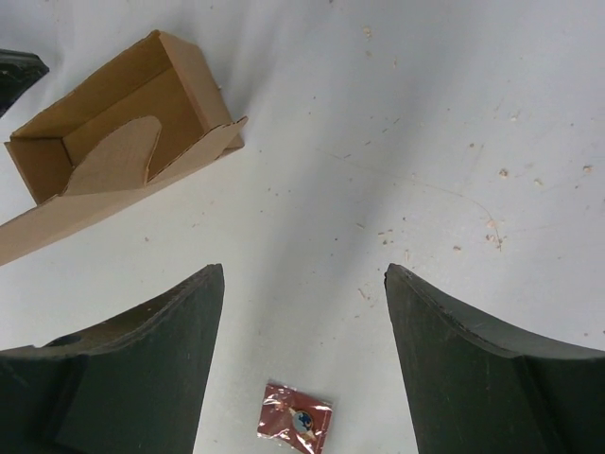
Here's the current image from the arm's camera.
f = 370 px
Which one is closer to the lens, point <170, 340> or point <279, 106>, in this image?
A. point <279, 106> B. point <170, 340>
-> B.
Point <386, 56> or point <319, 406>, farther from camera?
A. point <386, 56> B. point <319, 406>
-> B.
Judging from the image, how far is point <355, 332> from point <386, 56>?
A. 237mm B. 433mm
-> A.
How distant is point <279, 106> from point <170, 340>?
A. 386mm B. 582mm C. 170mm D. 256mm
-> D.
